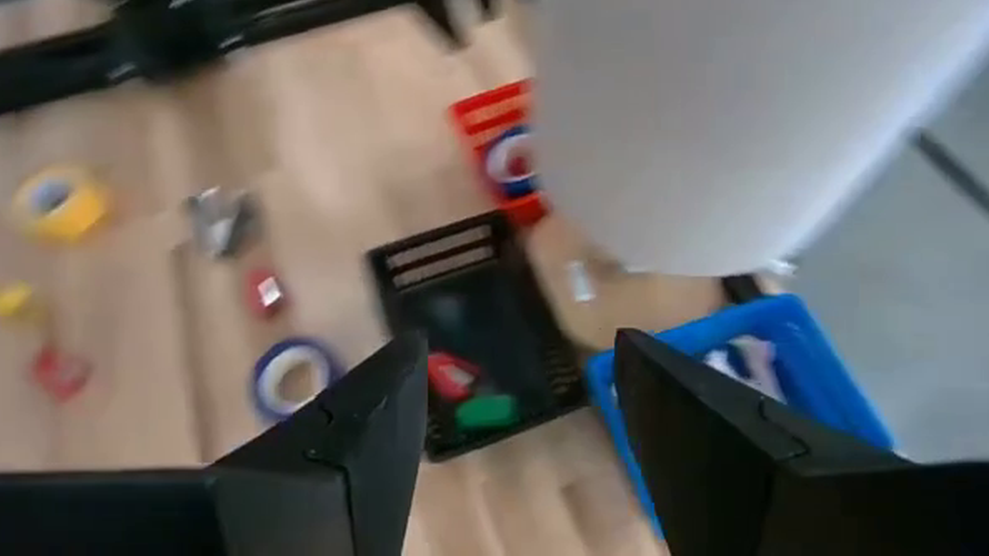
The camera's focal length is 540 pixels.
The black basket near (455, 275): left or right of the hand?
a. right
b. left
b
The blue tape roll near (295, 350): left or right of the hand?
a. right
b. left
b
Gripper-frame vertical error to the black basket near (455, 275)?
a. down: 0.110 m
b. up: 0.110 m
a
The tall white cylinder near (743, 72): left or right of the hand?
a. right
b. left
a
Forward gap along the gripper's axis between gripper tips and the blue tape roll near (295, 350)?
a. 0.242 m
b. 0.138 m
a
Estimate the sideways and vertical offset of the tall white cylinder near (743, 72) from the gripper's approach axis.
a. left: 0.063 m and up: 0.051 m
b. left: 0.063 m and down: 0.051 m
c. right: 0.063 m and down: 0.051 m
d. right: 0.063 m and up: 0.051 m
d
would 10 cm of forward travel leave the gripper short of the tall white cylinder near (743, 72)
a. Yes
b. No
b
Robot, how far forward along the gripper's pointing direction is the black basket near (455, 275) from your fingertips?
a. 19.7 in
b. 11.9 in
b
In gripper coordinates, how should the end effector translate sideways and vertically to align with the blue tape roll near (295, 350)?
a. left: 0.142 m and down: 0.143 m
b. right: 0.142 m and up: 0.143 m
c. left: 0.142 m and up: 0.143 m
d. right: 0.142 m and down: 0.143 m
a
